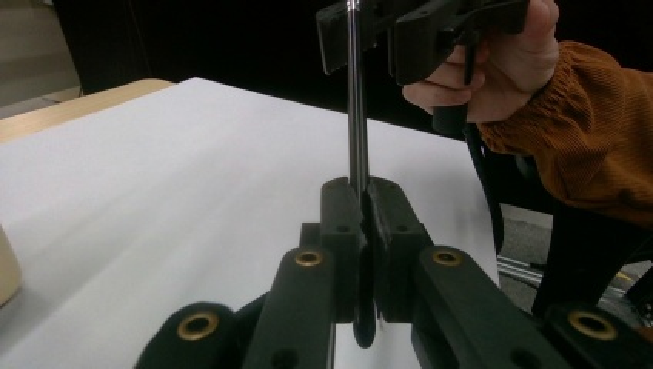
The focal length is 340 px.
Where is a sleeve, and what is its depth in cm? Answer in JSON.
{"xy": [581, 126], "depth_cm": 27.2}
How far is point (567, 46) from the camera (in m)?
0.27
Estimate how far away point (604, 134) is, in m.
0.27
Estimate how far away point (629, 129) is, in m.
0.27
